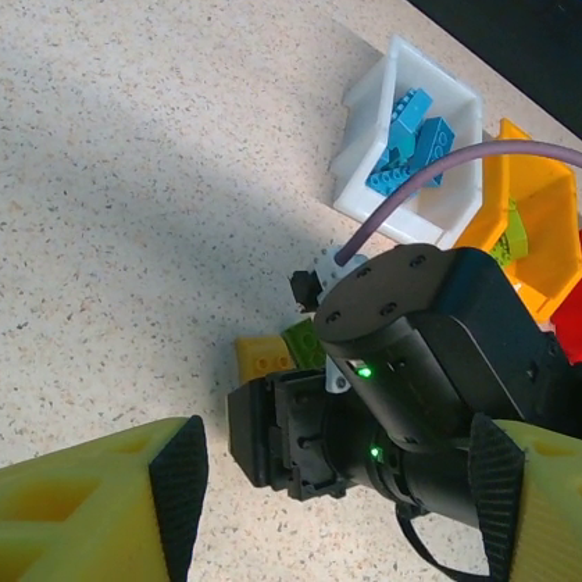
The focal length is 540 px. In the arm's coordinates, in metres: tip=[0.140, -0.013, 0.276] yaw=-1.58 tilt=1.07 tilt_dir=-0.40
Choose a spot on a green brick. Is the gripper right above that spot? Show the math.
Green brick: pixel (302, 342)
Going straight down, the gripper lands at: (56, 495)
Offset right in the picture ≈ 0.144 m
Offset up in the picture ≈ 0.110 m
Picture right, in the arm's axes = (cos(yaw), sin(yaw)) = (cos(-1.58), sin(-1.58)) = (-0.009, -1.000)
Picture up, in the arm's axes = (-sin(yaw), cos(yaw)) = (1.000, -0.009)
Move = offset right × picture right + offset up × picture up = 0.144 × (-0.009, -1.000) + 0.110 × (1.000, -0.009) = (0.109, -0.145) m
New position = tip + move = (0.140, -0.013) + (0.109, -0.145) = (0.249, -0.158) m
Length of the move = √(0.109² + (-0.145)²) = 0.181 m
Lined up (within 0.02 m)? 0.181 ≥ 0.02, so no
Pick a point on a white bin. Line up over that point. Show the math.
White bin: pixel (435, 217)
Going straight down, the gripper lands at: (56, 495)
Offset right in the picture ≈ 0.277 m
Offset up in the picture ≈ 0.255 m
Picture right, in the arm's axes = (cos(yaw), sin(yaw)) = (cos(-1.58), sin(-1.58)) = (-0.009, -1.000)
Picture up, in the arm's axes = (-sin(yaw), cos(yaw)) = (1.000, -0.009)
Move = offset right × picture right + offset up × picture up = 0.277 × (-0.009, -1.000) + 0.255 × (1.000, -0.009) = (0.253, -0.279) m
New position = tip + move = (0.140, -0.013) + (0.253, -0.279) = (0.393, -0.292) m
Length of the move = √(0.253² + (-0.279)²) = 0.377 m
Lined up to begin with (within 0.02 m)? 0.377 ≥ 0.02, so no
